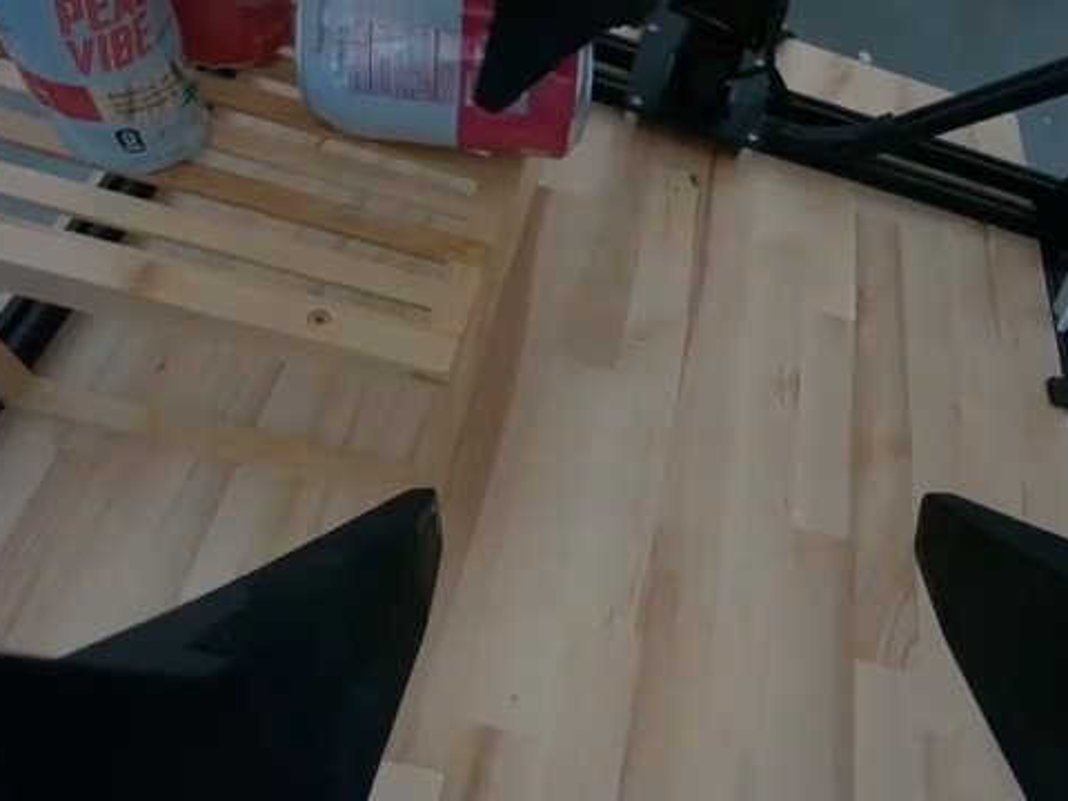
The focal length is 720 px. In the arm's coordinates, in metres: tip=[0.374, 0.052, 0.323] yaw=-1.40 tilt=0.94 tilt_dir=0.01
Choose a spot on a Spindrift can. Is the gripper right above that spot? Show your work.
Spindrift can: pixel (96, 47)
Going straight down, the gripper lands at: (523, 773)
Error right in the image ~ -0.185 m
Error up in the image ~ 0.198 m
Image right, in the arm's axes = (cos(yaw), sin(yaw)) = (cos(-1.40), sin(-1.40)) = (0.170, -0.985)
Image up, in the arm's axes = (-sin(yaw), cos(yaw)) = (0.985, 0.170)
Move = error right * image right + error up * image up = -0.185 * (0.170, -0.985) + 0.198 * (0.985, 0.170) = (0.164, 0.216) m
Goal = tip + move = (0.374, 0.052) + (0.164, 0.216) = (0.538, 0.268) m
Distance to move = sqrt(0.164**2 + 0.216**2) = 0.271 m
Lined up (within 0.02 m)? 0.271 >= 0.02, so no
